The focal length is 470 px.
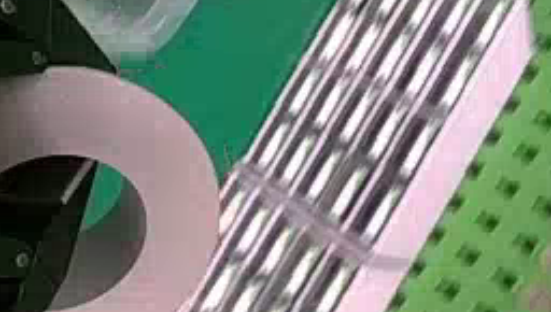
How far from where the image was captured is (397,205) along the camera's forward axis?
49.0 cm

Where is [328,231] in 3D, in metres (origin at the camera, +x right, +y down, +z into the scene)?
(0.058, 0.082, 0.516)

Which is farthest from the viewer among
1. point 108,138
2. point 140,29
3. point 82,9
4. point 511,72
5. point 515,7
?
point 511,72

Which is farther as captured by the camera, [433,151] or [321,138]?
[321,138]

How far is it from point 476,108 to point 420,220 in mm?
148

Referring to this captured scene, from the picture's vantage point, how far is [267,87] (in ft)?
1.944

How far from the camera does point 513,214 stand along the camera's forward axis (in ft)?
1.862

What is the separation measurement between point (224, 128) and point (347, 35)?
192 millimetres

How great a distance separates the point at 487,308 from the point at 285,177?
0.962ft

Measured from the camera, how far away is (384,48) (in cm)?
54.4

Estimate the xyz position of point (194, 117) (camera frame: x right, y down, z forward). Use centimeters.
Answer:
(-9.0, -4.4, 52.9)

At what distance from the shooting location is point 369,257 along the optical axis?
1.604 ft

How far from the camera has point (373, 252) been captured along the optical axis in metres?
0.490

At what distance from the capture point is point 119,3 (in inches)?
11.11

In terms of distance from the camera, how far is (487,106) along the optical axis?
54.6 cm

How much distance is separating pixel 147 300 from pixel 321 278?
36.6cm

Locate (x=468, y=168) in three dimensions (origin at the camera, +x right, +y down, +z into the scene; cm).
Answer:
(25.7, 1.7, 60.8)

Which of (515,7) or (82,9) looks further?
(515,7)

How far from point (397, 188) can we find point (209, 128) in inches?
8.89

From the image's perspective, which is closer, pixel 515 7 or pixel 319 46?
pixel 515 7

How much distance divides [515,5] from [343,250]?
0.324 meters

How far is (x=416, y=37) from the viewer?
524mm

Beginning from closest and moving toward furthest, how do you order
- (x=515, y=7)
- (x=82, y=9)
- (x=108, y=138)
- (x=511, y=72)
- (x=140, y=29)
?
(x=108, y=138) → (x=82, y=9) → (x=140, y=29) → (x=515, y=7) → (x=511, y=72)
